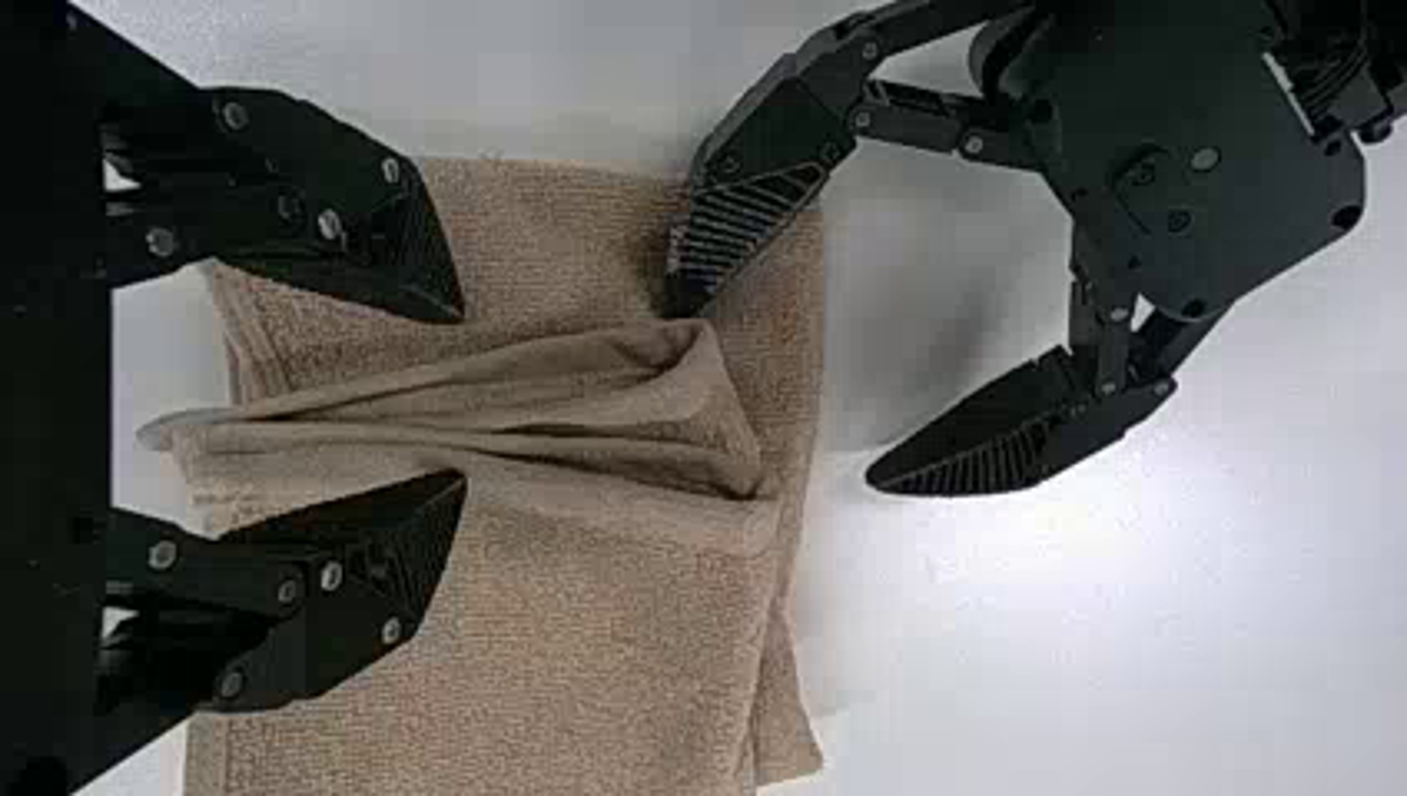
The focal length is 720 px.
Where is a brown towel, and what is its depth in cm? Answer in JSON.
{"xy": [592, 674], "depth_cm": 23.5}
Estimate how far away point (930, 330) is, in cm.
25.1
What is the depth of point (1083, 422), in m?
0.216
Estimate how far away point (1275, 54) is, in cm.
15.1
